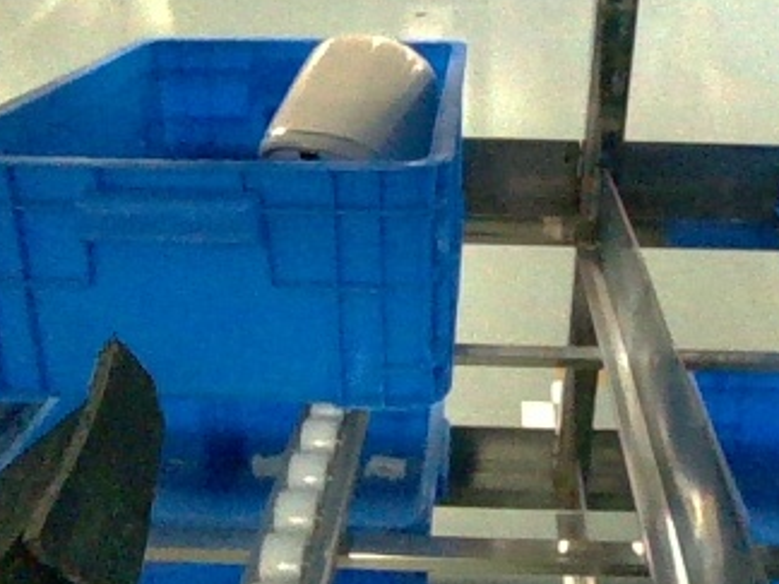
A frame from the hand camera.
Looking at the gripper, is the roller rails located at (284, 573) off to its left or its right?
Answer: left
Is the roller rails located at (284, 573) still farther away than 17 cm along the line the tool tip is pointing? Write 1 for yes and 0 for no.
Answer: 1
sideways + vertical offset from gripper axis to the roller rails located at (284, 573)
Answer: left 11.0 cm, down 34.5 cm
